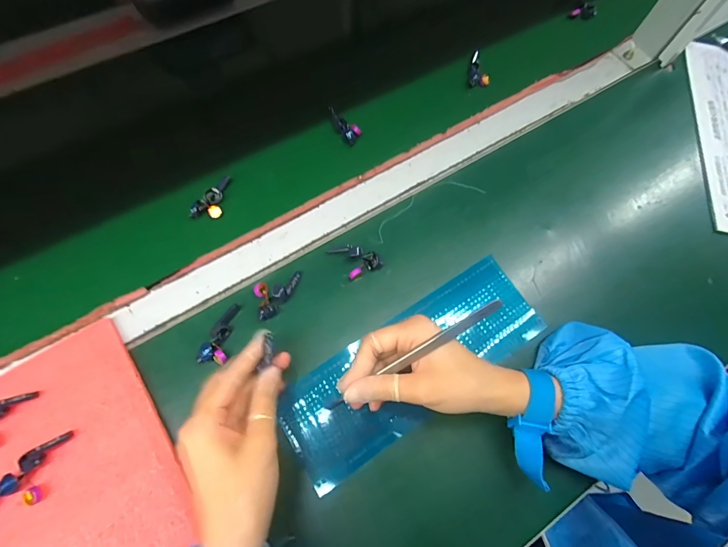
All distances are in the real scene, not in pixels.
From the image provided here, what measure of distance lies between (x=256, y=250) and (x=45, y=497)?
0.791 feet

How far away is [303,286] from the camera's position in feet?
1.138

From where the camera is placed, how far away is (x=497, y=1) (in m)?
0.934

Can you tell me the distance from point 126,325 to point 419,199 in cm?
30.0

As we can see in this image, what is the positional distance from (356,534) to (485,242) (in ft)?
0.905

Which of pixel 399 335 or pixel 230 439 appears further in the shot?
pixel 399 335

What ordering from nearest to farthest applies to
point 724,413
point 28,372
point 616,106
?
point 724,413 < point 28,372 < point 616,106

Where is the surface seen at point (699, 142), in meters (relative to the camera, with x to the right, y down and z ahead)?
(0.384, -0.149, 0.424)

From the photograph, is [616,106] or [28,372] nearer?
[28,372]

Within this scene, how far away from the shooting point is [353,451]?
301 millimetres

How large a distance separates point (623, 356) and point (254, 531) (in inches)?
10.63

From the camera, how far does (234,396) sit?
253mm

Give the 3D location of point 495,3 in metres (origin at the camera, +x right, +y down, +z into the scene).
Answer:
(0.333, -0.686, 0.941)

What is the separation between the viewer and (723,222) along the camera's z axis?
38.4 cm

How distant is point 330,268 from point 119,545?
10.20 inches

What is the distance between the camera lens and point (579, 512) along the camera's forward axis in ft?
1.058

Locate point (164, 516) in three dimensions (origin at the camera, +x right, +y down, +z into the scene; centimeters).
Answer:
(-14.5, 17.7, 27.0)

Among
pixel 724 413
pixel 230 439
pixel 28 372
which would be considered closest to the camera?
pixel 230 439

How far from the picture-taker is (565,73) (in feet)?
1.508

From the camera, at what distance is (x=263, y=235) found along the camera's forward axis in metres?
0.366

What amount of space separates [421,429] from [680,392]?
7.62 inches

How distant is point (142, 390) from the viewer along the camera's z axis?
0.300 meters

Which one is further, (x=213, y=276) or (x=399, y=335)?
(x=213, y=276)
